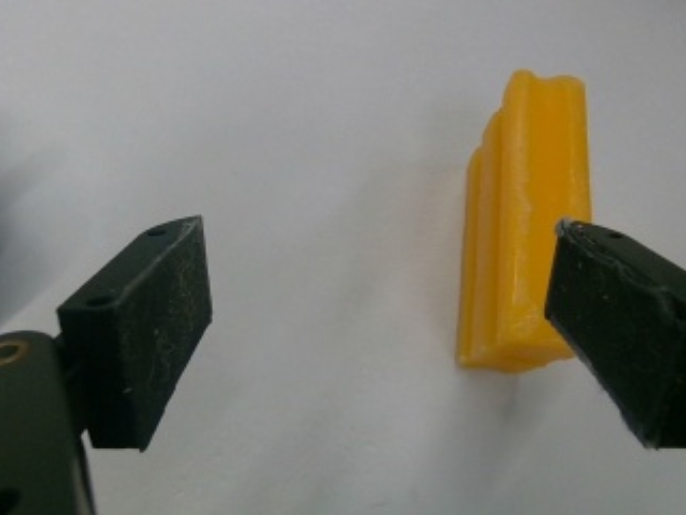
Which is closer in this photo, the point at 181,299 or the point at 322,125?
the point at 181,299

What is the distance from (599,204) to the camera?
23.6cm

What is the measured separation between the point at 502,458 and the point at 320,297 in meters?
0.10

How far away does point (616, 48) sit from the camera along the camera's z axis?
271mm

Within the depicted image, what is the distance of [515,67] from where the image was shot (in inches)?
10.46

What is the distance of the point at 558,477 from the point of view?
190 millimetres

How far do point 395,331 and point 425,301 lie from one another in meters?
0.02

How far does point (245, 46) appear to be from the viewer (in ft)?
0.89

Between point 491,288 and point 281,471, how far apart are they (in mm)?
112

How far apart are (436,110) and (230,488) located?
0.690 ft

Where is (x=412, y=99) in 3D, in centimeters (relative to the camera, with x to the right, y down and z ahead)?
(3.9, -8.8, 25.8)

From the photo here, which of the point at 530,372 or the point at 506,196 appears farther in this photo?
the point at 530,372

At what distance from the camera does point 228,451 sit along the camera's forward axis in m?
0.19

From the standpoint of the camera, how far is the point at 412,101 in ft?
0.84

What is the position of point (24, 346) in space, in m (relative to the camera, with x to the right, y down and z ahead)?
(-0.049, 0.014, 0.072)

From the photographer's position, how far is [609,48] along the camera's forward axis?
0.27 meters

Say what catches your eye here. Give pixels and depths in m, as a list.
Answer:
- block (526, 215): 0.156 m

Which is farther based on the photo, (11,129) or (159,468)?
(11,129)
